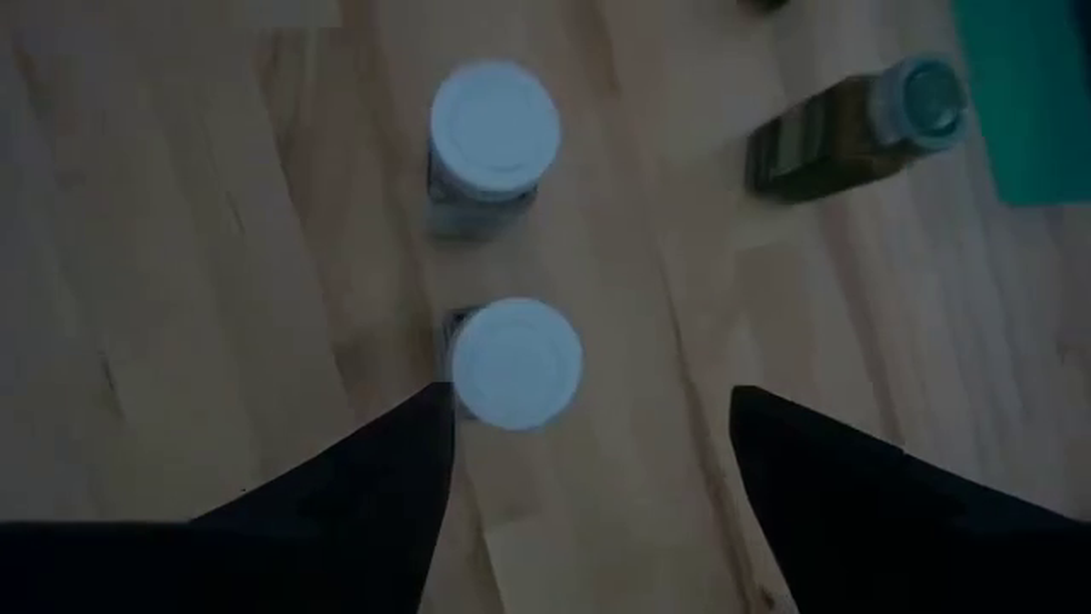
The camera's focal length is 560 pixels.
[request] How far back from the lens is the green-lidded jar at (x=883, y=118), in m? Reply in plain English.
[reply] The green-lidded jar at (x=883, y=118) appears at a camera distance of 0.244 m.
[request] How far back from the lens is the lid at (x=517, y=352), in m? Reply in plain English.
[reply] The lid at (x=517, y=352) appears at a camera distance of 0.187 m.
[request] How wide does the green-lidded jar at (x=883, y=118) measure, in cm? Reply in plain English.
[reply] In reality, the green-lidded jar at (x=883, y=118) is 5.2 cm wide.
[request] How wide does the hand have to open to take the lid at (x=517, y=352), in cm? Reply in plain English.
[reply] To grasp the lid at (x=517, y=352), the gripper must open about 4.4 cm.
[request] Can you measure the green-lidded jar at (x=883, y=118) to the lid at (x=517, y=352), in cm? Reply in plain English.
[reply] The Euclidean distance from the green-lidded jar at (x=883, y=118) to the lid at (x=517, y=352) measures 19.6 cm.
